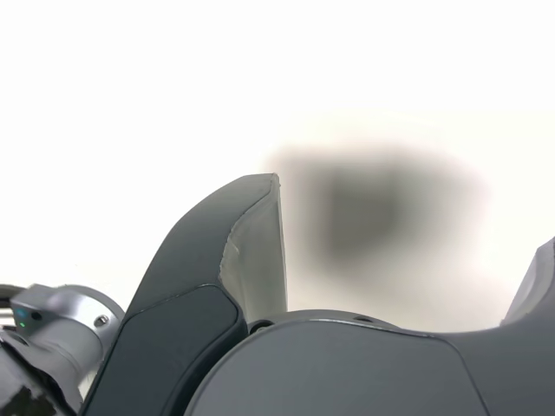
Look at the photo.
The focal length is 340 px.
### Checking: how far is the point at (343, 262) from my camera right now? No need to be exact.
around 0.29 metres

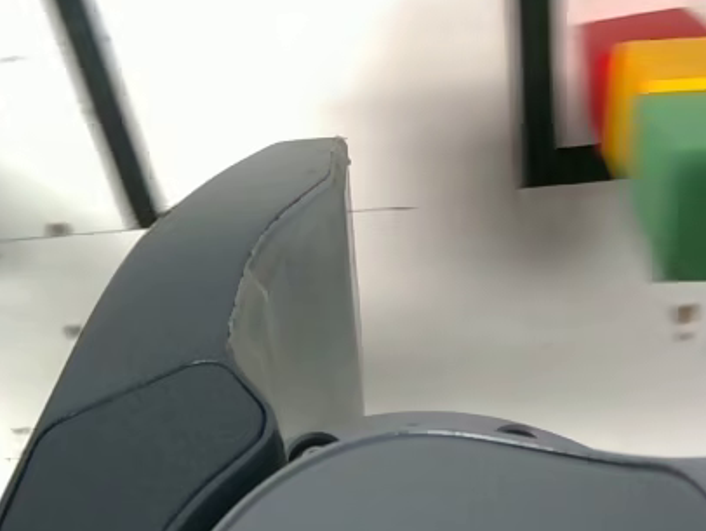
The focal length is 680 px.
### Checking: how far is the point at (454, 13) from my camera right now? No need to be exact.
around 0.26 metres

